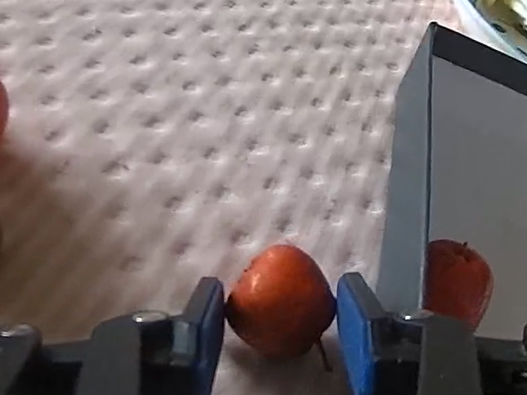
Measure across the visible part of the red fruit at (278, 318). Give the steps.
Actual span ~ 2.9 cm
Edge pixels: (272, 360), (291, 244)
Apparent span = sqrt((291 - 272)**2 + (360 - 244)**2) = 118 px
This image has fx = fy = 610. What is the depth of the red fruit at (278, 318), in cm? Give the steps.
Distance = focal length * actual span / apparent span = 610 * 2.9 / 118 = 15.0 cm
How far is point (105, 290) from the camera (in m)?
0.172
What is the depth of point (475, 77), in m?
0.281
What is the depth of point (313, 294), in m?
0.140
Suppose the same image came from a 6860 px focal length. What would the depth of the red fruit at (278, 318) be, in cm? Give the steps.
Distance = focal length * actual span / apparent span = 6860 * 2.9 / 118 = 168.6 cm
